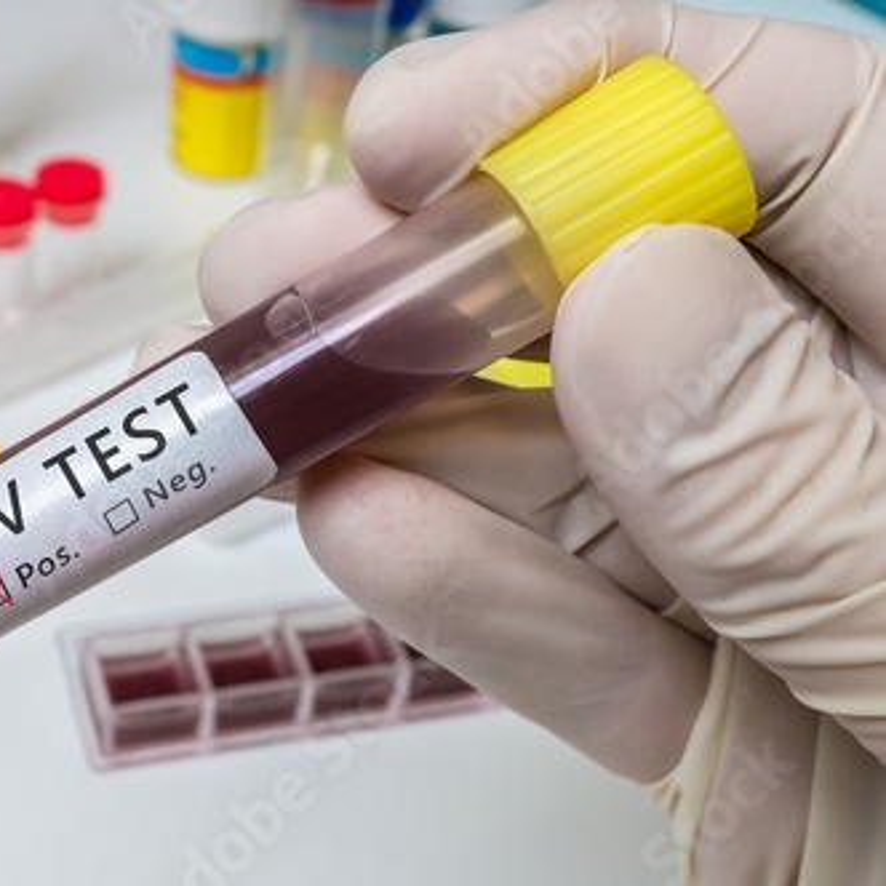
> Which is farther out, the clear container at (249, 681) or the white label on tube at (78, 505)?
The clear container.
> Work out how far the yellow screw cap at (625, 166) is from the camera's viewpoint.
22.2 centimeters.
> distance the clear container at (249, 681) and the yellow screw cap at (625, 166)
9.2 centimeters.
